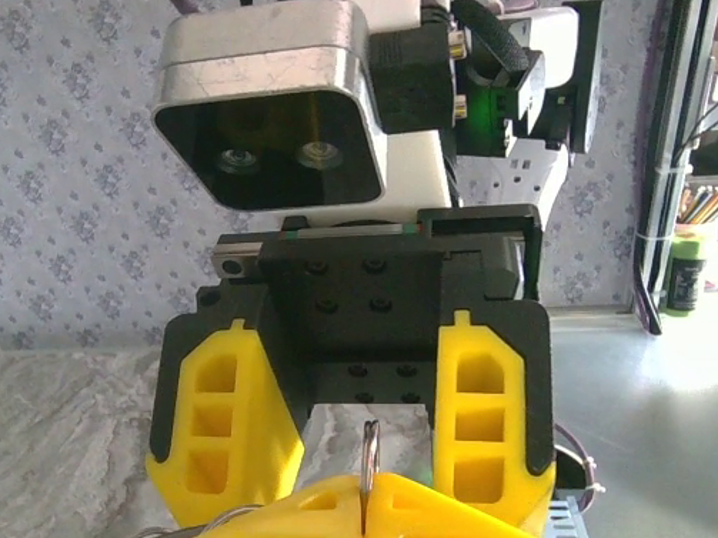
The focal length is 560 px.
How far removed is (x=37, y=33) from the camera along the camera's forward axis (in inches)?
27.24

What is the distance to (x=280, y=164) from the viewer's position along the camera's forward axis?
0.400 ft

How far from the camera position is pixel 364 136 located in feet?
0.368

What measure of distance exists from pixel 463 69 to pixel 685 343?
62.3 cm

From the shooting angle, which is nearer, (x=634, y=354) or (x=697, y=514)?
(x=697, y=514)

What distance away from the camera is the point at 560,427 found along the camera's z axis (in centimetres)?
58.1

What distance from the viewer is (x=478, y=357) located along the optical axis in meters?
0.130

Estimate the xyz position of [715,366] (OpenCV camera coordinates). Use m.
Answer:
(0.424, 0.115, 0.659)

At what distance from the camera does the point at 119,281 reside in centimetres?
84.3

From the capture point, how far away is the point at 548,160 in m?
0.469

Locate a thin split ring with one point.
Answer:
(370, 455)

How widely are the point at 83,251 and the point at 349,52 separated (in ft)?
2.722

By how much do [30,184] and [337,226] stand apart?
76.8 centimetres

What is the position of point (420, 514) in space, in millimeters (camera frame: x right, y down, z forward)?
(8, 33, 74)

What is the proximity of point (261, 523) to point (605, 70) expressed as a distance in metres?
0.714

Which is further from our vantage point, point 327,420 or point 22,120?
point 22,120

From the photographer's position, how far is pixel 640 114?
68.1 centimetres

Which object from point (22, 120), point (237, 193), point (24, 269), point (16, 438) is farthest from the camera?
point (24, 269)
